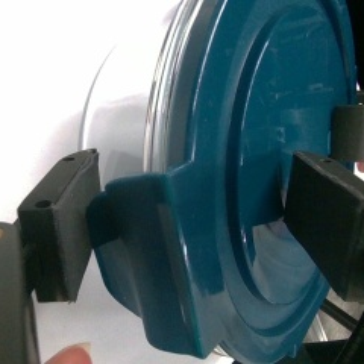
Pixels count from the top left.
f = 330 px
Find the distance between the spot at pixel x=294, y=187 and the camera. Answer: 105 mm
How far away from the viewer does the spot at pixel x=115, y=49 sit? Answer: 194 mm
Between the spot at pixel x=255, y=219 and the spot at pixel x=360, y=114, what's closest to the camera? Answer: The spot at pixel x=255, y=219
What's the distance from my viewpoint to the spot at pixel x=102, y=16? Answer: 192 mm
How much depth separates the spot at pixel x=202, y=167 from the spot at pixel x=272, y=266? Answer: 41 mm
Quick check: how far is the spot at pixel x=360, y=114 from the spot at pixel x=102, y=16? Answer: 150 mm
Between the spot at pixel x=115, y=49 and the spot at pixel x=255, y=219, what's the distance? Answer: 142 mm
